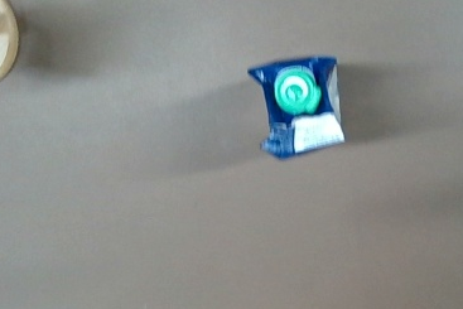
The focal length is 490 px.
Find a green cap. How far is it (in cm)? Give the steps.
Location: (298, 93)
Endpoints: (295, 67), (299, 114)
Apparent span = √((299 − 295)² + (114 − 67)²) = 47 px
True span ≈ 3.4 cm
Depth = focal length × true span ÷ apparent span = 490 × 3.4 ÷ 47 = 35.4 cm
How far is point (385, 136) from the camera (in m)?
0.562
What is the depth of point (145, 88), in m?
0.557
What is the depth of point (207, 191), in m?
0.586
